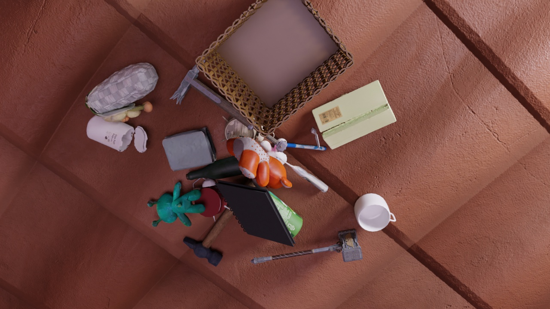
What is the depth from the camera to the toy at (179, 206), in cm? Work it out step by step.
Edge pixels: (147, 205), (203, 205)
Physical span across the line of sight ≈ 16.0 cm
Span in pixels = 203 - 147 = 56 px
Focal length ≈ 390 px
Depth = focal length · physical span / span in pixels = 390 · 16.0 / 56 = 111.4 cm
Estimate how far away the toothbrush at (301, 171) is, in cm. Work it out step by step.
Edge pixels: (276, 152), (327, 190)
Physical span across the line of sight ≈ 17.5 cm
Span in pixels = √((327 - 276)² + (190 - 152)²) = 64 px
Depth = focal length · physical span / span in pixels = 390 · 17.5 / 64 = 106.6 cm
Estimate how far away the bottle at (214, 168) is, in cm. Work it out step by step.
Edge pixels: (185, 177), (238, 165)
Physical span across the line of sight ≈ 14.9 cm
Span in pixels = √((238 - 185)² + (177 - 165)²) = 54 px
Depth = focal length · physical span / span in pixels = 390 · 14.9 / 54 = 107.6 cm
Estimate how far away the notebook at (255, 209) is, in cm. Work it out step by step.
Edge pixels: (216, 183), (293, 245)
Physical span across the line of sight ≈ 26.5 cm
Span in pixels = √((293 - 216)² + (245 - 183)²) = 99 px
Depth = focal length · physical span / span in pixels = 390 · 26.5 / 99 = 104.4 cm
